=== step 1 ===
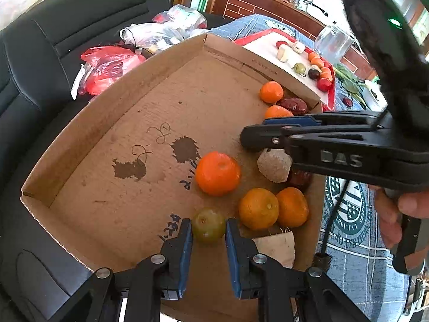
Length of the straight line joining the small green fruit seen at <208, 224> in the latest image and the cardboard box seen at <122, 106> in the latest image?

Roughly 13.1cm in a straight line.

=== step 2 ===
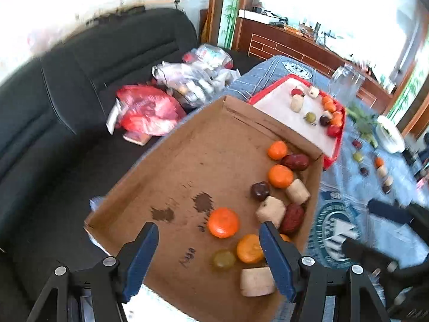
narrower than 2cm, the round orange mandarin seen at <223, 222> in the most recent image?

no

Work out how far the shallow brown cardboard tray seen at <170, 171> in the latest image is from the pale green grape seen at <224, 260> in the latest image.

It's about 13.0cm.

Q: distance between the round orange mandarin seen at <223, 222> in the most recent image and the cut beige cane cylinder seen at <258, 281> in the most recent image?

Looks like 7.2cm.

